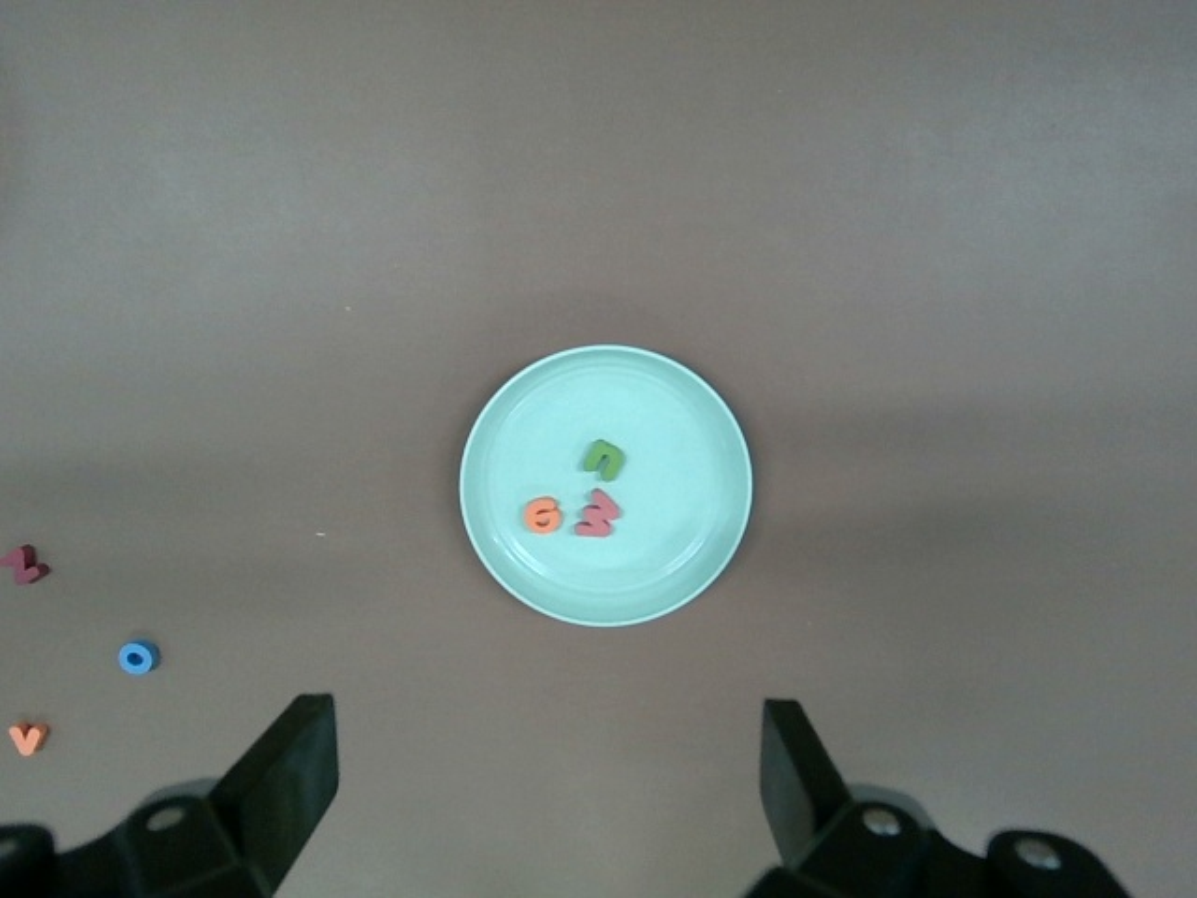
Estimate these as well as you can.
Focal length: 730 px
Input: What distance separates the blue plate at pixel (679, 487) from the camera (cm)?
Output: approx. 51.0 cm
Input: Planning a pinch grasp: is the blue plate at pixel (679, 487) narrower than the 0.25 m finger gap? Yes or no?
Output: yes
